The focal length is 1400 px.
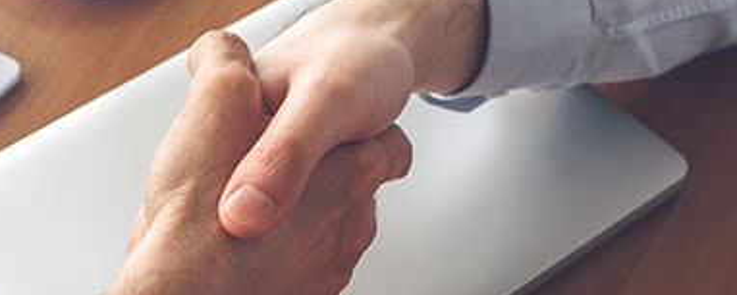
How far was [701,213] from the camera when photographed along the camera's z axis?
3.41 ft

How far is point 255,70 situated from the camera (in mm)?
978

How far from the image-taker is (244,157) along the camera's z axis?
0.92m

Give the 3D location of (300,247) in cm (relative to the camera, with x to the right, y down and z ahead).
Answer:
(-4, 6, 90)

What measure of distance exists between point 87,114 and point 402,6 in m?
0.24

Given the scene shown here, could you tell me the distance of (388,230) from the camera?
38.5 inches

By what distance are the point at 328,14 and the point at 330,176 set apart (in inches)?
5.1

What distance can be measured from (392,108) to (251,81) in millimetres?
97

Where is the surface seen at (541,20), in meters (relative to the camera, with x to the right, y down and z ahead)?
(0.12, -0.09, 1.03)

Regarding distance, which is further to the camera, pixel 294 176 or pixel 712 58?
pixel 712 58

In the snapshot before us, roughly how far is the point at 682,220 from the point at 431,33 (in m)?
0.23

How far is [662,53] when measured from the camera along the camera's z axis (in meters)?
1.09

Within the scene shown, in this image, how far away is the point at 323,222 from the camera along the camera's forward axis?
916 millimetres

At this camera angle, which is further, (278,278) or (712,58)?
(712,58)

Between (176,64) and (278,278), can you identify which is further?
(176,64)

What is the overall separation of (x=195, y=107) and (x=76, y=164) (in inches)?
4.5

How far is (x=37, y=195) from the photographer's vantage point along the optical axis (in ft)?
3.16

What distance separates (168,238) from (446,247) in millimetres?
199

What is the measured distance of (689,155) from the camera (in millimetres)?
1076

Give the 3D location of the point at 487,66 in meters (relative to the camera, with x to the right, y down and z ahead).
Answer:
(0.08, -0.06, 1.02)

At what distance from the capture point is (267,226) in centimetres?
88
